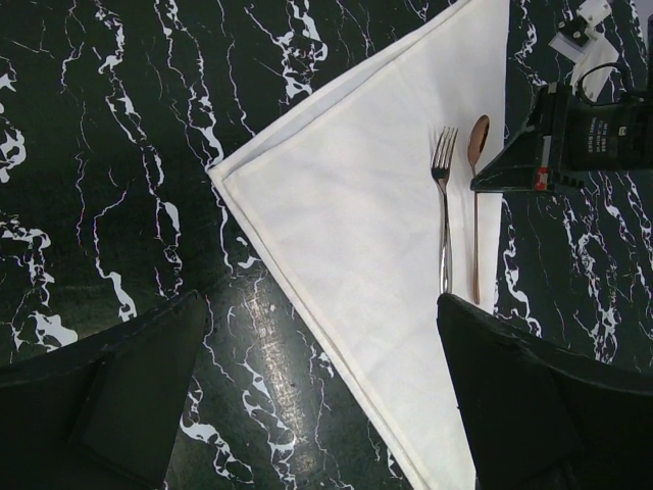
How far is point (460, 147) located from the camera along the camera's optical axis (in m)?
0.467

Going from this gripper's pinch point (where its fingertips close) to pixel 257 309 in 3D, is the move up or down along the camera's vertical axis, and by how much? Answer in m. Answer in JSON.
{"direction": "down", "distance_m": 0.037}

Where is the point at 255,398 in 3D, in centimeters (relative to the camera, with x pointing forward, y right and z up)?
(36.1, -6.6, -13.6)

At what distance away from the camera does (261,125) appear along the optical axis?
382 millimetres

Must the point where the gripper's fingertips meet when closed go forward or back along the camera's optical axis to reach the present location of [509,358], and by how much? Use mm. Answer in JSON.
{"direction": "back", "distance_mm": 58}

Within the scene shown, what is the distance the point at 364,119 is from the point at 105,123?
24.5 cm

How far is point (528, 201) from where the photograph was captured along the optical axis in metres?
0.506

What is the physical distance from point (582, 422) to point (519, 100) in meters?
0.542

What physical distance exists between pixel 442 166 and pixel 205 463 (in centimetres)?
38.3

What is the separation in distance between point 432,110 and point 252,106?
0.681 ft

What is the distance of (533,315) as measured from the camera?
1.623 ft

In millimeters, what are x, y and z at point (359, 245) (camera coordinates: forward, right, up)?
(408, 32, 3)

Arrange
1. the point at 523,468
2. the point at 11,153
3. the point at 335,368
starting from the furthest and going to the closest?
the point at 335,368
the point at 11,153
the point at 523,468

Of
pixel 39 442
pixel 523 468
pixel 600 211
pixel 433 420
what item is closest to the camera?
pixel 39 442

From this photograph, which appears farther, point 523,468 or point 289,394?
point 289,394

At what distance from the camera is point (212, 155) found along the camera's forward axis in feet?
1.189

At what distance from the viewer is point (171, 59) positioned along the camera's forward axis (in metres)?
0.355

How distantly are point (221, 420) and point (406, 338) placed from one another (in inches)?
7.84

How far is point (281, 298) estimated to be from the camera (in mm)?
376

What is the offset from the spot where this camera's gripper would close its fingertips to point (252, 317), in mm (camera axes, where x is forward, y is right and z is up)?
(215, -67, -44)

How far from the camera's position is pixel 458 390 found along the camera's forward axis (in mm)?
127

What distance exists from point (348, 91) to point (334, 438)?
35.2 cm

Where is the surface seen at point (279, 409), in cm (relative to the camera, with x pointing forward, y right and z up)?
(36.8, -4.5, -14.9)

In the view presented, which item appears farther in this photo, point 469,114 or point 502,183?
point 469,114

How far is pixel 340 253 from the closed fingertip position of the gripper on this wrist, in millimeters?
251

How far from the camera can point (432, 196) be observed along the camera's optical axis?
0.446 metres

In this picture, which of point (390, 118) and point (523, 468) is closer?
point (523, 468)
